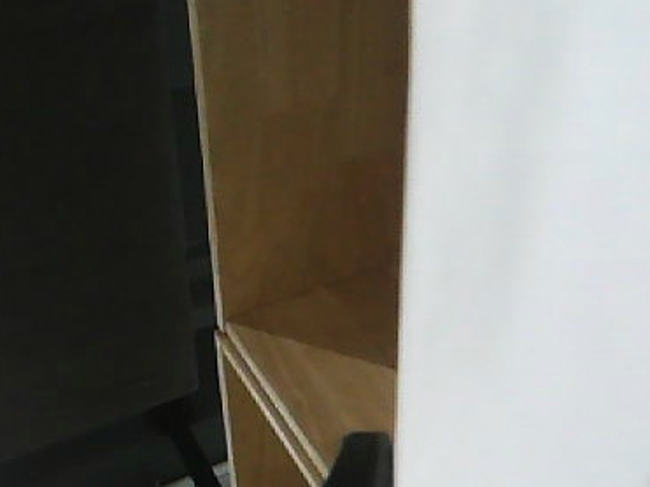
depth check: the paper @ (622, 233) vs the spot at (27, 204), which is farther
the spot at (27, 204)
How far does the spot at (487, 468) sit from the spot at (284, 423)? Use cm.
approx. 52.0 cm
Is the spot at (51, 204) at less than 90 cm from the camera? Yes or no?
no
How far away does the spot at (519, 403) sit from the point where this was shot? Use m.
approx. 0.107 m
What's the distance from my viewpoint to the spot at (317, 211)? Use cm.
approx. 67.4 cm
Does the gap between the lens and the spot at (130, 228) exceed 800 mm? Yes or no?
yes
